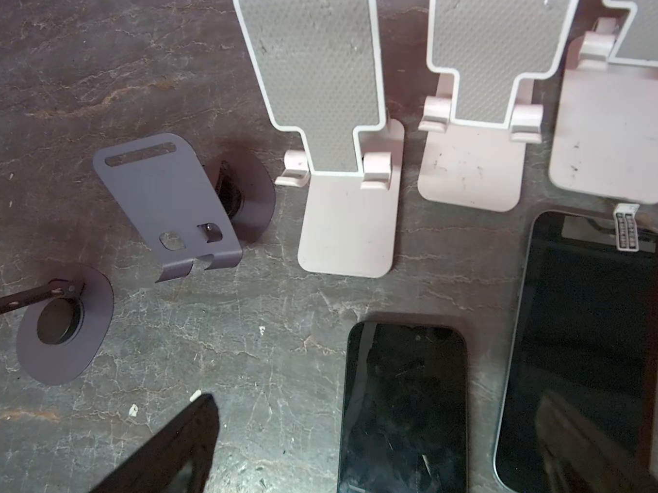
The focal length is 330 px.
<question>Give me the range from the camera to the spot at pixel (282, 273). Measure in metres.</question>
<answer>0.241 metres</answer>
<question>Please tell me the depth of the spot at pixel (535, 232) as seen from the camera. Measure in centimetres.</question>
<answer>18.4 centimetres</answer>
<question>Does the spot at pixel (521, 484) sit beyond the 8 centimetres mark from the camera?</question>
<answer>yes</answer>
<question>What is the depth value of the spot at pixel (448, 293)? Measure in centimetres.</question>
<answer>20.2 centimetres</answer>
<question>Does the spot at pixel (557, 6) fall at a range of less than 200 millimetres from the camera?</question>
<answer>yes</answer>
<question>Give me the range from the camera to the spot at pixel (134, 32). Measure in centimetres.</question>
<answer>35.8 centimetres</answer>
